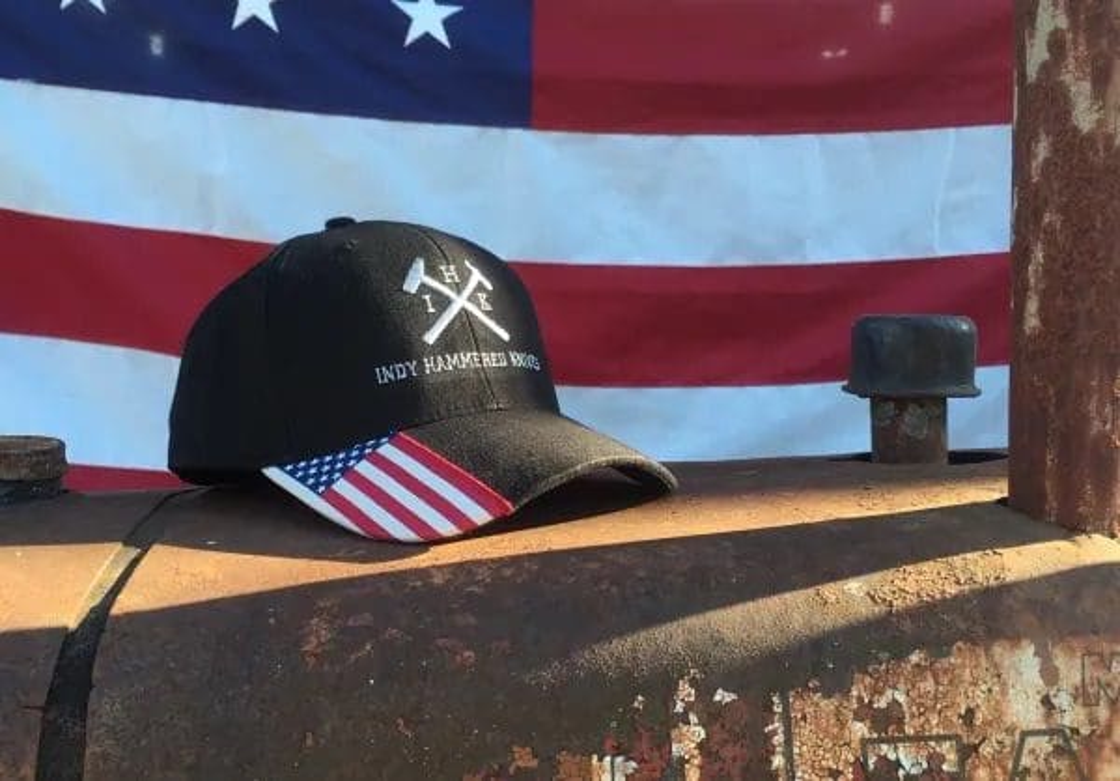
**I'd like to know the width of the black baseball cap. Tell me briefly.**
14.9 centimetres wide.

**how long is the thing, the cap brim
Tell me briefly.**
Around 18.2 centimetres, longest side.

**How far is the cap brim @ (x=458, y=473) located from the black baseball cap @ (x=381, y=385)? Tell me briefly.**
Close to 6.1 centimetres.

